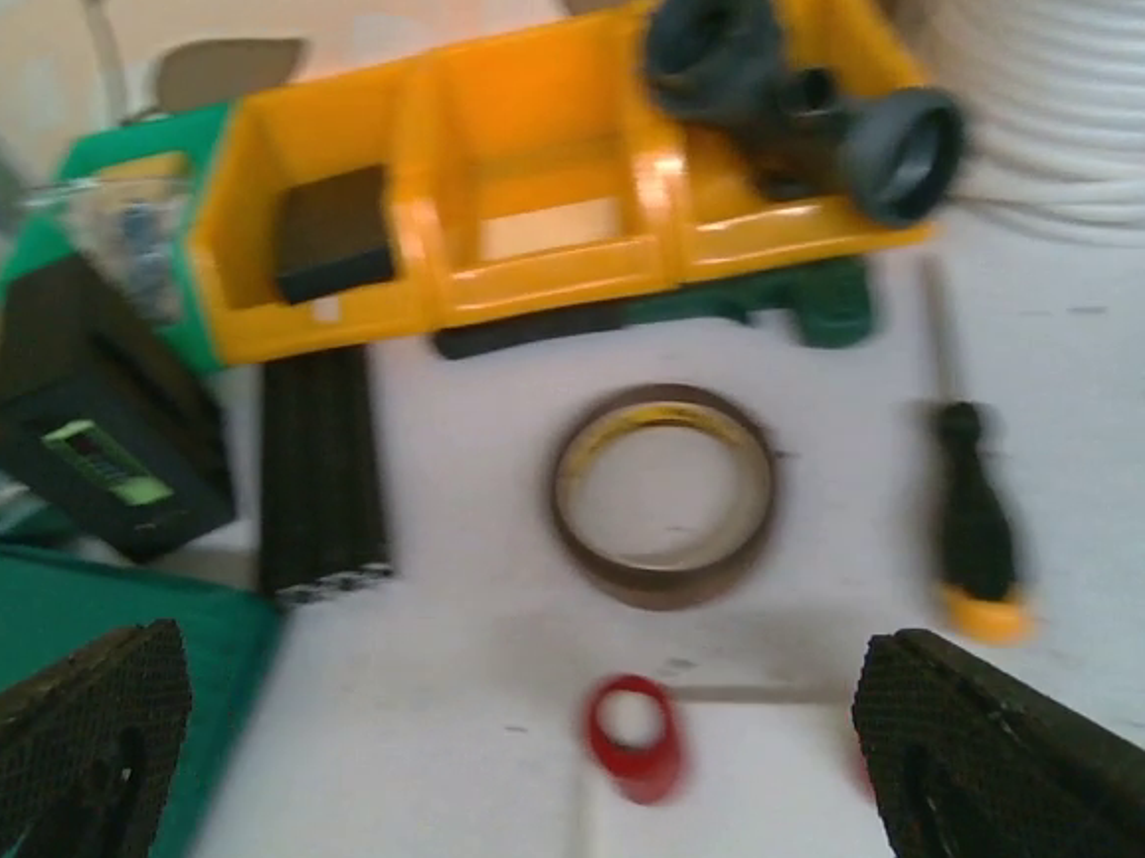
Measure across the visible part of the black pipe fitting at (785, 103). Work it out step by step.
Real size ≈ 15.3 cm
Endpoints: (650, 23), (944, 197)
Size in the image = √((944 − 650)² + (197 − 23)²) = 342 px
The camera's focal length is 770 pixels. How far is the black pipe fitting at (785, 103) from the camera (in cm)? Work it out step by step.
Distance = focal length × real size ÷ size in the image = 770 × 15.3 ÷ 342 = 34.4 cm
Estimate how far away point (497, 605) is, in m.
0.324
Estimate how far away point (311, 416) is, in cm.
38.6
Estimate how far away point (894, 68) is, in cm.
35.3
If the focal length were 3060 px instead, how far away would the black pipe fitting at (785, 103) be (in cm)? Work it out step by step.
Distance = focal length × real size ÷ size in the image = 3060 × 15.3 ÷ 342 = 136.9 cm
